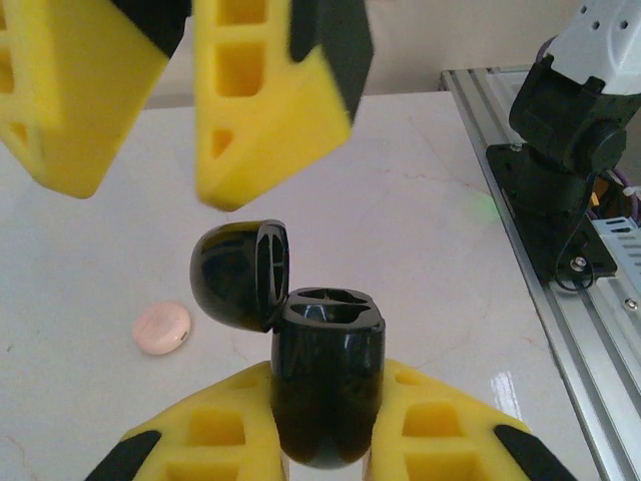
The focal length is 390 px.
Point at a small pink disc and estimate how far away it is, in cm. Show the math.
Pixel: (161, 328)
Edge pixels: (141, 349), (183, 307)
Apparent size = √((183 - 141)² + (349 - 307)²) = 59 px
Real size ≈ 4.8 cm
Distance = focal length · real size / apparent size = 390 · 4.8 / 59 = 31.7 cm
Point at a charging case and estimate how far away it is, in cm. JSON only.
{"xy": [326, 386], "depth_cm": 6.3}
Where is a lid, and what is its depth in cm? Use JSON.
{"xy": [235, 276], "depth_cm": 7.0}
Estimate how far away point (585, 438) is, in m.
0.282
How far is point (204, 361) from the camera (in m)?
0.337
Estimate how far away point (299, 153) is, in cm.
8.6
